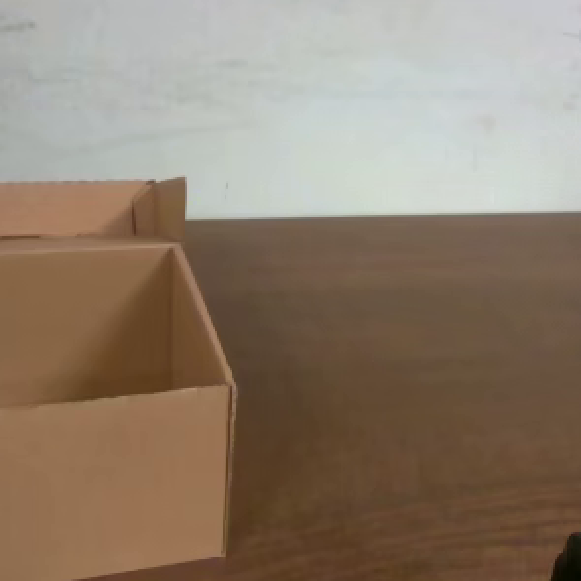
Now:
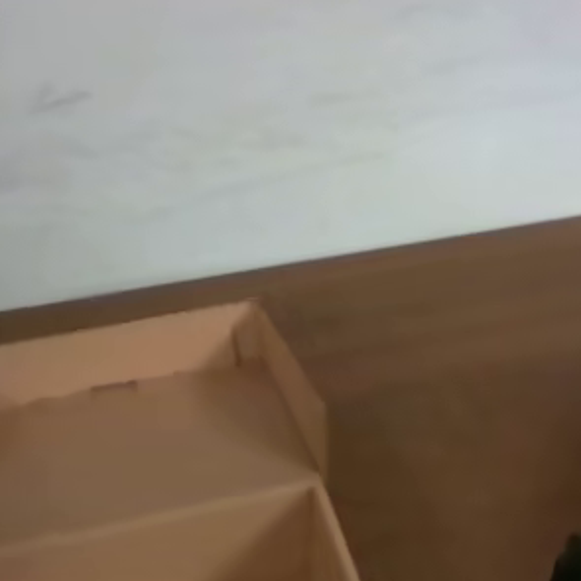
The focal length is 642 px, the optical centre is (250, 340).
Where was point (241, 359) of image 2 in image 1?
[137, 229]
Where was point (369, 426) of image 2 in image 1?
[247, 311]
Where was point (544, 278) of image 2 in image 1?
[415, 243]
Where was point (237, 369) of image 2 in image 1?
[132, 234]
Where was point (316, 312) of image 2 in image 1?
[215, 246]
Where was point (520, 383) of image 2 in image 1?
[384, 297]
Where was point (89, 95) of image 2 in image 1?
[37, 26]
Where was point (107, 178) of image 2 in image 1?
[44, 105]
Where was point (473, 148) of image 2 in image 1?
[356, 131]
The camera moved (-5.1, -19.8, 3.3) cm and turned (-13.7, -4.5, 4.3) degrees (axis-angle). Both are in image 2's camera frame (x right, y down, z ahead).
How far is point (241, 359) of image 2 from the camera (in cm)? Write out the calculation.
In image 1: (137, 229)
Lens distortion: small
With the camera's turn undone = (137, 229) rotated by (13.7, 4.5, -4.3) degrees = (168, 71)
Shift in y = 71 - 359 = -288 px
Pixels from centre = 71 - 340 = -269 px
Depth = (focal length · move down - pixels from centre · move ahead) / shift = (642 · (-19.8) - (-269) · 3.3) / (-288) = (-12711.6 - (-887.7)) / (-288) = -11823.9 / (-288) = 41.1 cm
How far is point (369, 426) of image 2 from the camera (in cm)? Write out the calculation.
In image 1: (247, 311)
Lens distortion: small
With the camera's turn undone = (247, 311) rotated by (13.7, 4.5, -4.3) degrees = (290, 151)
Shift in y = 151 - 426 = -275 px
Pixels from centre = 151 - 340 = -189 px
Depth = (focal length · move down - pixels from centre · move ahead) / shift = (642 · (-19.8) - (-189) · 3.3) / (-275) = (-12711.6 - (-623.7)) / (-275) = -12087.9 / (-275) = 44.0 cm
